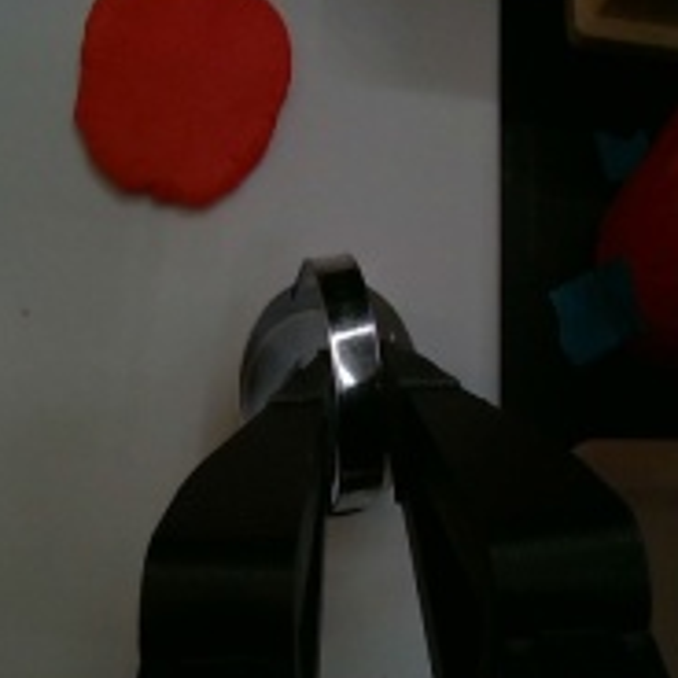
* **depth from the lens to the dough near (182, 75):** 8.6 in.
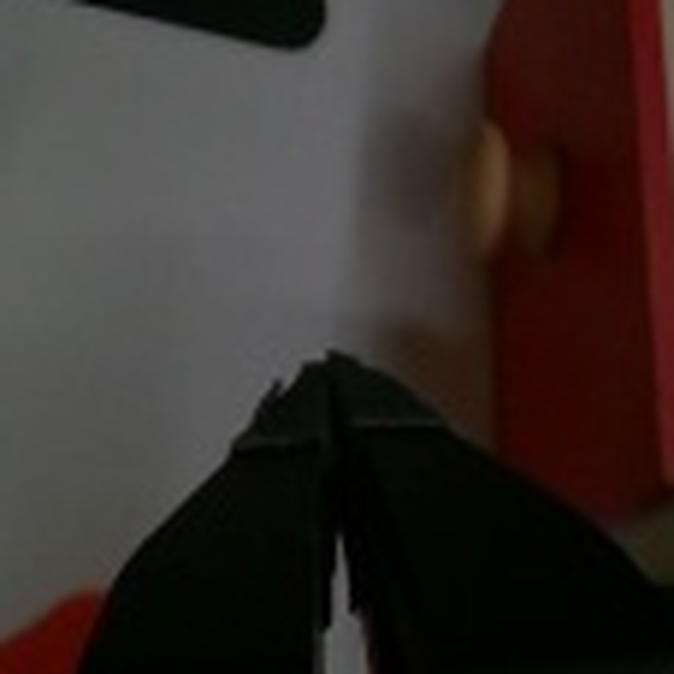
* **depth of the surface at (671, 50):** 7.7 in.
